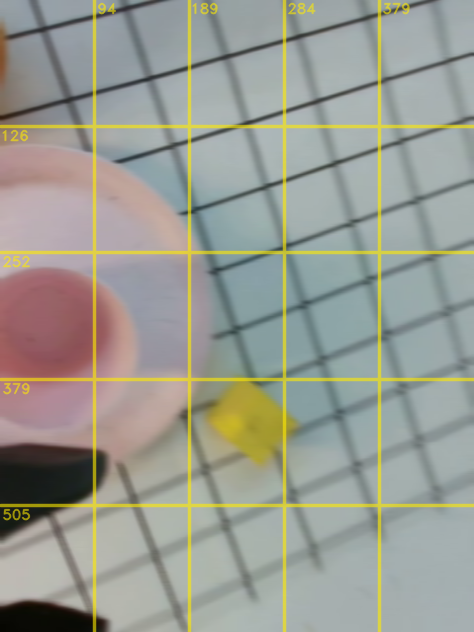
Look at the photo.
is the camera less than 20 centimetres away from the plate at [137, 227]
no
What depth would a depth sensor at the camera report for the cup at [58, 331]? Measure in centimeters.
Approximately 36.4 centimetres.
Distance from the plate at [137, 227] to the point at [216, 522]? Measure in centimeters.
Best guess: 19.9 centimetres.
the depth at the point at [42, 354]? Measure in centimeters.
That's 36.3 centimetres.
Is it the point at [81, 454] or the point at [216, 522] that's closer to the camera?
That's the point at [81, 454].
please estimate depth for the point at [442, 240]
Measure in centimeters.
Roughly 41.2 centimetres from the viewpoint.
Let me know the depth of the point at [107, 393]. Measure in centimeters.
Around 37.1 centimetres.
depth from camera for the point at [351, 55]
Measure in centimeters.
Somewhere near 38.5 centimetres.
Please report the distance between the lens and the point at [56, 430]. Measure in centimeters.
Looks like 36.6 centimetres.
